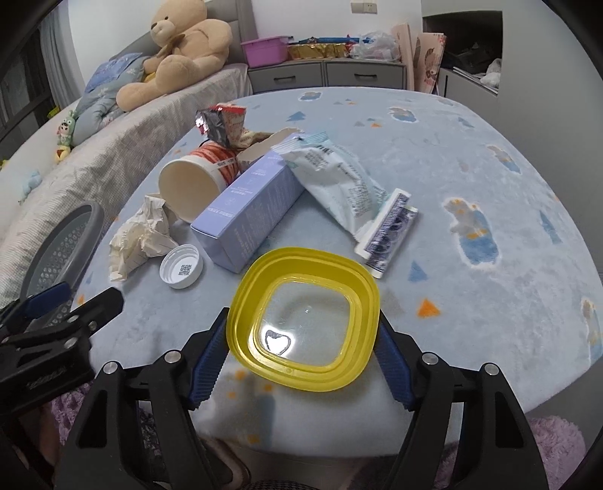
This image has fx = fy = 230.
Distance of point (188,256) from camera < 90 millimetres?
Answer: no
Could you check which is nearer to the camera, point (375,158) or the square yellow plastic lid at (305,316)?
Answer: the square yellow plastic lid at (305,316)
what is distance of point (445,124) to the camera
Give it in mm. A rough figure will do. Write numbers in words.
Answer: three hundred twenty-one millimetres
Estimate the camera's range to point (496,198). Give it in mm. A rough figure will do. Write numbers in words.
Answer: one hundred ninety-four millimetres
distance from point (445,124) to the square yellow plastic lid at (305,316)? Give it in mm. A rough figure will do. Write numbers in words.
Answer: four hundred twenty-two millimetres
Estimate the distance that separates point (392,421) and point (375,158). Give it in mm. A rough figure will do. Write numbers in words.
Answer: two hundred sixty-three millimetres
